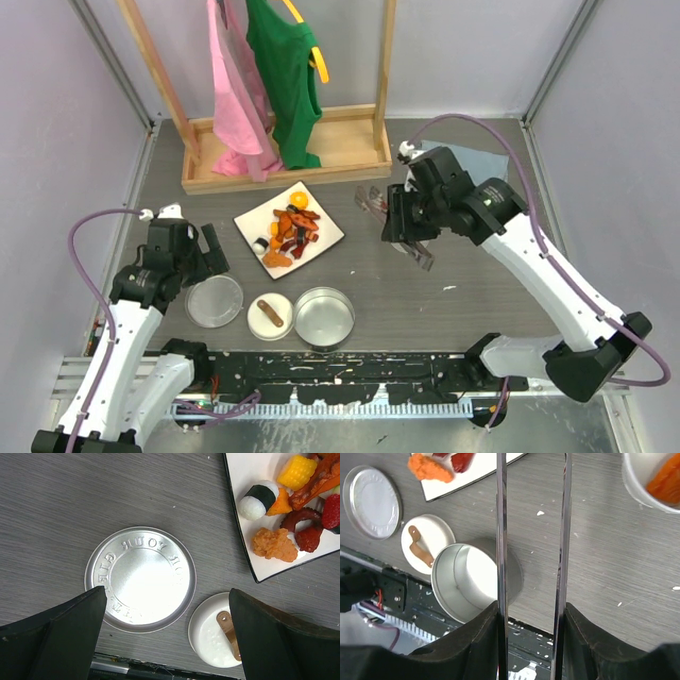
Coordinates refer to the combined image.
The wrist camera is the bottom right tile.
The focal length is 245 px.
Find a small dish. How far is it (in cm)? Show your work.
Location: (371, 502)
Edges: (351, 470), (391, 534)
Size in the image = sqrt((391 - 351)**2 + (534 - 470)**2) = 75 px
Physical size ~ 14.3 cm
Depth = focal length * physical size / size in the image = 245 * 14.3 / 75 = 46.7 cm
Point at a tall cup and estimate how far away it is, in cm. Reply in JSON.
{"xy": [631, 480], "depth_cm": 19.1}
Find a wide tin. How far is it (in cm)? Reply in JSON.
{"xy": [473, 586], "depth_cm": 45.0}
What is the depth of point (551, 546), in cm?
38.2
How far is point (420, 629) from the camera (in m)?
0.52
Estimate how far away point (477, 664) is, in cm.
7.9
